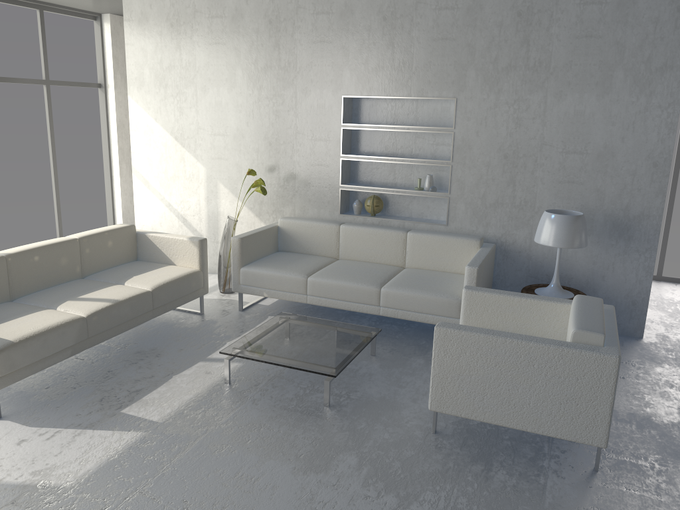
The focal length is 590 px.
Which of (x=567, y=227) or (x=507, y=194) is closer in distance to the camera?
(x=567, y=227)

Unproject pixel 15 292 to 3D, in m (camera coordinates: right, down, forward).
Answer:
(-2.01, 0.23, 3.65)

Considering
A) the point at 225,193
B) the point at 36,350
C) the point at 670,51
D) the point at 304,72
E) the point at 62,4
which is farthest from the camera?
the point at 62,4

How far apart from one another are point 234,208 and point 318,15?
1.83m

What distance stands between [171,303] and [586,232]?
9.49ft

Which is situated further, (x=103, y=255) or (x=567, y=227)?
(x=103, y=255)

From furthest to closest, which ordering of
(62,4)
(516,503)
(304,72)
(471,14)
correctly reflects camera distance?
(62,4) > (304,72) > (471,14) > (516,503)

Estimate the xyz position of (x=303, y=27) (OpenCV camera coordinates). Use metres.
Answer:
(-0.30, -1.85, 4.80)

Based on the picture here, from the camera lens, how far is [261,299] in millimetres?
4916

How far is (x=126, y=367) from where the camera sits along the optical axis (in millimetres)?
3593

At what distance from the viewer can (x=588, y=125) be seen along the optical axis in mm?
4151

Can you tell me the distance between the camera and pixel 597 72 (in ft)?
13.3

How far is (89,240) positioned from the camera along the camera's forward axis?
163 inches

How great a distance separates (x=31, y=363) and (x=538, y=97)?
368cm

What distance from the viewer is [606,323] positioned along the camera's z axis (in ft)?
9.36

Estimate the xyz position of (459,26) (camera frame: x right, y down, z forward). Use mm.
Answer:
(883, -1680, 4337)

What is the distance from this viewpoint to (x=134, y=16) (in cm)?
539

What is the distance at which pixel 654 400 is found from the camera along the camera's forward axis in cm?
337

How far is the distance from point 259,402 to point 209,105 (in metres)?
3.07

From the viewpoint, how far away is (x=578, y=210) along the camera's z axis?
14.1ft

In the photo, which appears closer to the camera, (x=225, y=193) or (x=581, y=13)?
(x=581, y=13)

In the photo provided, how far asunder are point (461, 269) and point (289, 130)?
1878 mm

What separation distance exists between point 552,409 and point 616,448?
0.53 metres
